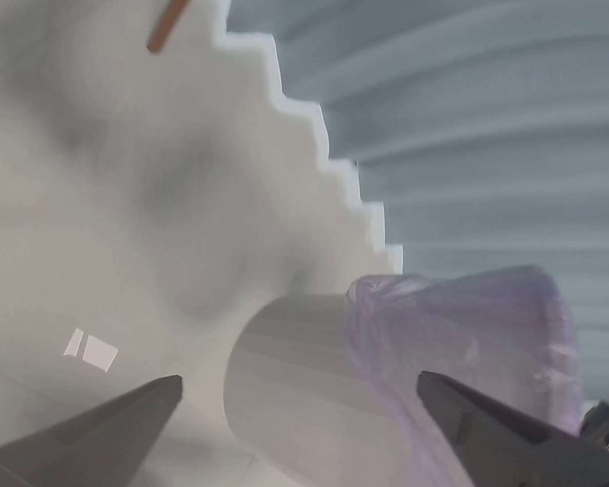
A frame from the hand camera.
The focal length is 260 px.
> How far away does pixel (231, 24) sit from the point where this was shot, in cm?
43.7 centimetres.
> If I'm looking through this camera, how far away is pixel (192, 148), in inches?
16.6 inches.
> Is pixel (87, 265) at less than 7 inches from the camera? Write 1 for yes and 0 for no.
0
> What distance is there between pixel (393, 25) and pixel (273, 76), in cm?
28.6 centimetres.
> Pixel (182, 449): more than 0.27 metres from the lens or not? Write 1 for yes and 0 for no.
1
